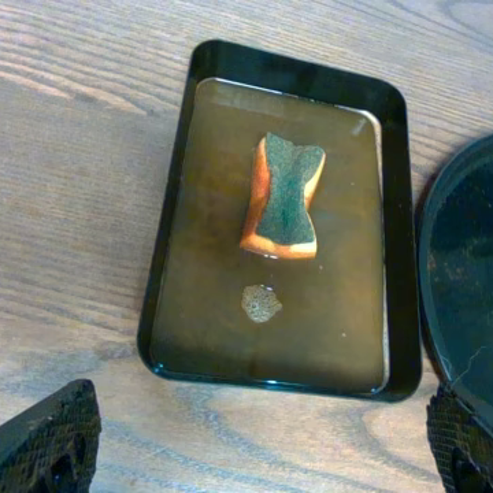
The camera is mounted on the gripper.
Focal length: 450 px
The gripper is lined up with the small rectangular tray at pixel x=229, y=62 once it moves 3.0 centimetres left and 4.8 centimetres up.
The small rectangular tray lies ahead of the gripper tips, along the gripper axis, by 33.2 centimetres.
